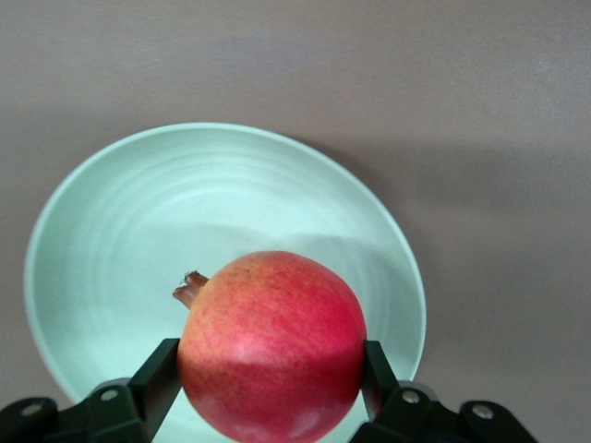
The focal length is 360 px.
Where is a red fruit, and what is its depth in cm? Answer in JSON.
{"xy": [270, 362], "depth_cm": 12.3}
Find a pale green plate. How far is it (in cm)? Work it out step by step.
Pixel: (177, 198)
Edge pixels: (24, 270), (407, 243)
Span in the image = √((407 - 24)² + (270 - 243)²) = 384 px
Physical span ≈ 20.8 cm
Distance from the camera = focal length × physical span / span in the image = 360 × 20.8 / 384 = 19.5 cm
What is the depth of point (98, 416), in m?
0.100
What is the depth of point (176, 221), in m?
0.209
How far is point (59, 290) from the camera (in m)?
0.212
